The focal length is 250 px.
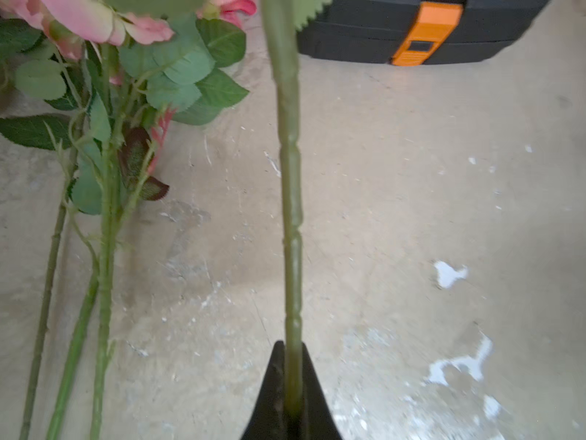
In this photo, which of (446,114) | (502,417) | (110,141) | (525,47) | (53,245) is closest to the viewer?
(110,141)

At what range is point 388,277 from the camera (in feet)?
0.67

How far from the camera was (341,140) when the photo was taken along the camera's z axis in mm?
227

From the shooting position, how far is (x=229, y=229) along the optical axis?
19.4cm

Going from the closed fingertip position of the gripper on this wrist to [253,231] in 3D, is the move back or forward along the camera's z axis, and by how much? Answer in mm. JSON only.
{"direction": "forward", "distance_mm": 101}

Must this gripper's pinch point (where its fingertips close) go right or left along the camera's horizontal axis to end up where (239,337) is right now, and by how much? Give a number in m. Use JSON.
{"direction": "left", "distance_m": 0.038}

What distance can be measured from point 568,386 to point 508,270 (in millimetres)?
96

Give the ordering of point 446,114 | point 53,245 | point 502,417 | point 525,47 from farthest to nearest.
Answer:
point 525,47
point 446,114
point 502,417
point 53,245

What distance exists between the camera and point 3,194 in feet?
0.57

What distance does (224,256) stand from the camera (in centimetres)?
18.9

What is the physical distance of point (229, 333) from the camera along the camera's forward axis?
0.584 feet

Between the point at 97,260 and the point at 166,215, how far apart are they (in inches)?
2.12

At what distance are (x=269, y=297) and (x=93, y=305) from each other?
121 mm

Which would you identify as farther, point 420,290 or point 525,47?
point 525,47

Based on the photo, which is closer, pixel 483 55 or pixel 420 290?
pixel 420 290

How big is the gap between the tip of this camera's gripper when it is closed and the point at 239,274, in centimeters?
10.1

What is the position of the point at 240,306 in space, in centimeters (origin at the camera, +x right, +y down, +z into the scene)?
(-3.9, 6.0, 18.3)

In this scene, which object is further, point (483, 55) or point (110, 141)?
point (483, 55)

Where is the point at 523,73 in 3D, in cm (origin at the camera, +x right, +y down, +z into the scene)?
(26.2, -15.5, 28.2)

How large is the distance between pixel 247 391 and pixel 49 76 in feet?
0.85

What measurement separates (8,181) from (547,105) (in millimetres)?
511

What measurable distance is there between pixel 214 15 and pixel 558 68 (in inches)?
15.35

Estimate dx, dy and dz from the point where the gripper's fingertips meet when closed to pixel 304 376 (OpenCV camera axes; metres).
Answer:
(0.005, -0.005, -0.021)

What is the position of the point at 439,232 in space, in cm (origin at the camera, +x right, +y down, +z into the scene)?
(13.1, 1.0, 22.2)

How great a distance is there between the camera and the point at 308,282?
0.637 feet

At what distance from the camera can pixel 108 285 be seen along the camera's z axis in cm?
15.4

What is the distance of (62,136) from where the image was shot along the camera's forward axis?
7.10 inches
